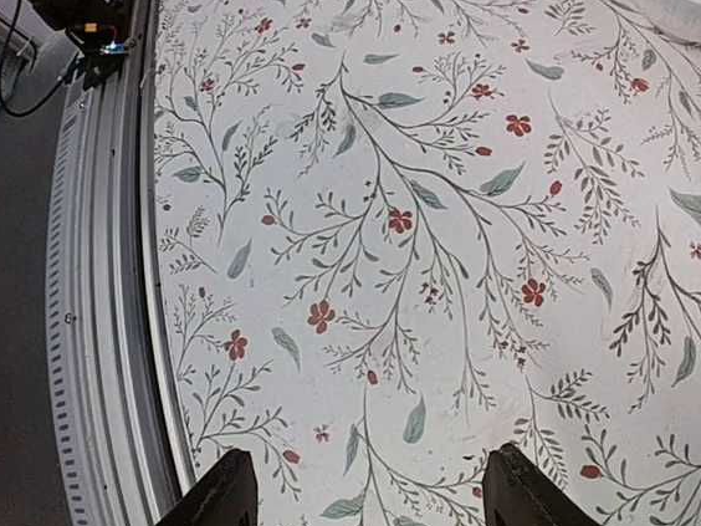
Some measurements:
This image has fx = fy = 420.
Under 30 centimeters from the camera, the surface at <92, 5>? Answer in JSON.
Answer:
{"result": false}
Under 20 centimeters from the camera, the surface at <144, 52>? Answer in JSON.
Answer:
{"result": false}
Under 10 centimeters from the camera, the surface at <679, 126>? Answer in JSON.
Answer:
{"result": false}
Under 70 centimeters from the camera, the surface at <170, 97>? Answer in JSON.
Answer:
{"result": true}
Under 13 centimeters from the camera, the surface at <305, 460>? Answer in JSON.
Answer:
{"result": false}
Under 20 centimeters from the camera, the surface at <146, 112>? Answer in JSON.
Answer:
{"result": false}
